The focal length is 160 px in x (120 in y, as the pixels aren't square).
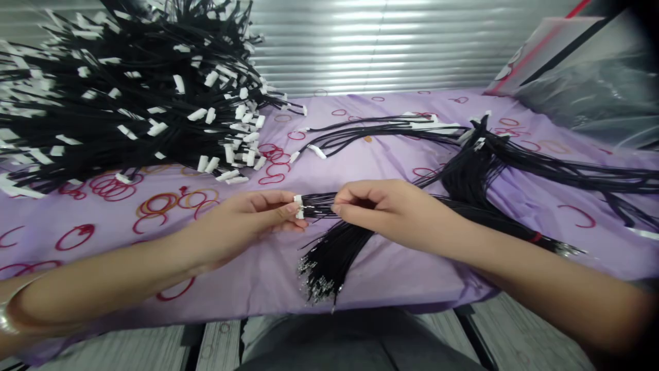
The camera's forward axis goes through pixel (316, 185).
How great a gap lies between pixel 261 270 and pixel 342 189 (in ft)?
0.45

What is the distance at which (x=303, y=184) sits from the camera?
0.25 m

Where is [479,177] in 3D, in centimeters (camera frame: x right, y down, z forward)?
(24.4, -1.5, 24.3)

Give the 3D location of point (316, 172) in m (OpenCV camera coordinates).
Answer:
(0.000, -0.026, 0.266)

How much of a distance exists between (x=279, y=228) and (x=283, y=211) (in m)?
0.04

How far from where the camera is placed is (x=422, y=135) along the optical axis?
0.33 m

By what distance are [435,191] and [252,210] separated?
9.98 inches

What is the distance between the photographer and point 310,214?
0.17 metres

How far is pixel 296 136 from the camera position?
0.34 meters

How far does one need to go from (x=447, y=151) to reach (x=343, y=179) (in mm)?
210

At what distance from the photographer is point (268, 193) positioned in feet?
0.55

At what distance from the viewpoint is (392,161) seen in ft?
0.92

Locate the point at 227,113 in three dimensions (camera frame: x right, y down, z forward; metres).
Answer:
(-0.146, -0.155, 0.265)

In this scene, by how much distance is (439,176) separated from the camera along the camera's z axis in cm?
24.5

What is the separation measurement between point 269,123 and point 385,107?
298 mm

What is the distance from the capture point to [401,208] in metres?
0.12

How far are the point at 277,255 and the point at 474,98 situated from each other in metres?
0.69

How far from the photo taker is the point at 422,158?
0.28 m
